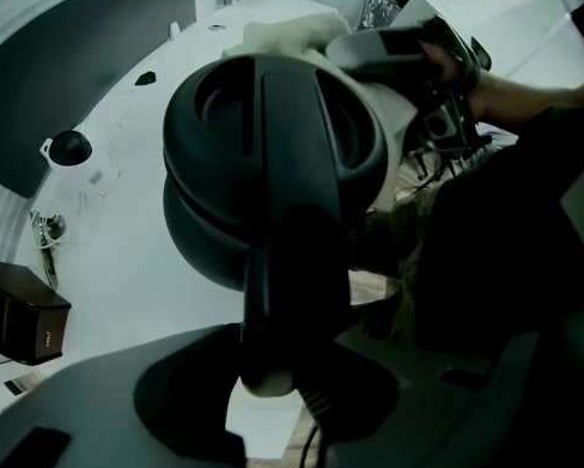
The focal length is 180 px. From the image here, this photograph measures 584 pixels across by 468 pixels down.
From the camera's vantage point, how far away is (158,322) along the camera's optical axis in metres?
0.194

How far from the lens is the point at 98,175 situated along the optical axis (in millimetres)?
171

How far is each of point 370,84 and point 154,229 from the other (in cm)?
29.6

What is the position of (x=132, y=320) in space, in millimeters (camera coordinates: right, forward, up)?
(-221, 180, -125)

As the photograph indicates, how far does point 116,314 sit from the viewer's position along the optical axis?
173mm

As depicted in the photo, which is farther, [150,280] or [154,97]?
[154,97]

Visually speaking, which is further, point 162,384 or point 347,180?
point 347,180

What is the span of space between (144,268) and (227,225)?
0.777 feet

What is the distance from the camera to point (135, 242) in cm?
20.6

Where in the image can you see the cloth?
[284, 35]

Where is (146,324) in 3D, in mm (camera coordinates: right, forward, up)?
(-199, 187, -130)

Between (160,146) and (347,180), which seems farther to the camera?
(160,146)

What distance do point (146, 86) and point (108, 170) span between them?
0.265m

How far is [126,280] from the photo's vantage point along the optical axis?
7.47 inches

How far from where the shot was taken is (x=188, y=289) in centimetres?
21.9

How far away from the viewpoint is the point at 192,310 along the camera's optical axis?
0.703ft

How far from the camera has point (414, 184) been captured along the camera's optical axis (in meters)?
1.683

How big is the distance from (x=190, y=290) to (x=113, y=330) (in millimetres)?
142
